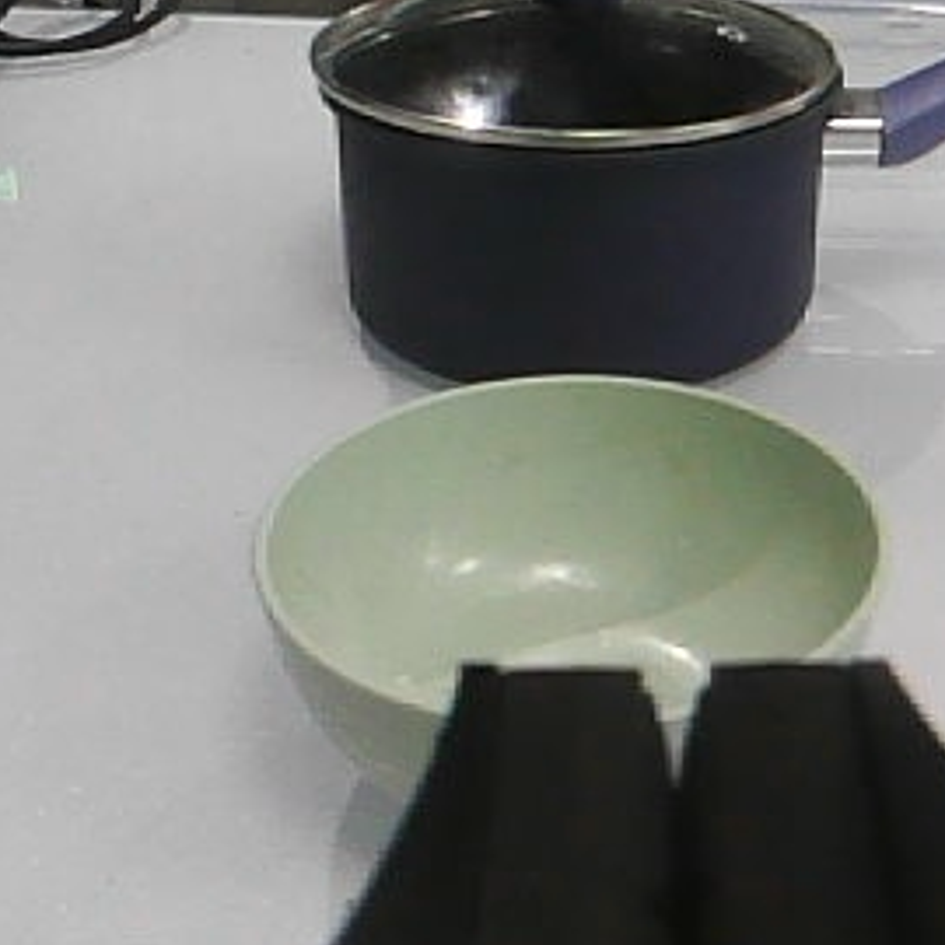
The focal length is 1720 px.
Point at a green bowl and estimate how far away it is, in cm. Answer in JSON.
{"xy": [659, 526], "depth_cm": 43.4}
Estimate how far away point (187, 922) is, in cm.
34.7
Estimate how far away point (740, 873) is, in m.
0.091
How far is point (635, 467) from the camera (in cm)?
43.6
